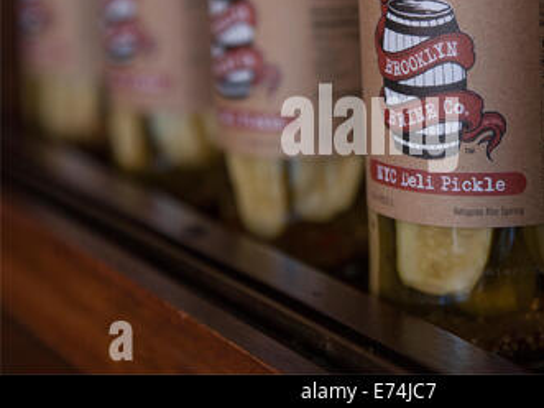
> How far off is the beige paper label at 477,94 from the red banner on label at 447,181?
Straight line: 3.3 cm.
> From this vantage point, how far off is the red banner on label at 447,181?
I'd estimate 55.4 cm.
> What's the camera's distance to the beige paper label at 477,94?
That's 54.4 cm.
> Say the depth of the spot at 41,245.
The depth is 74.8 cm.
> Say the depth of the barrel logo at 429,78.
I'd estimate 54.6 cm.
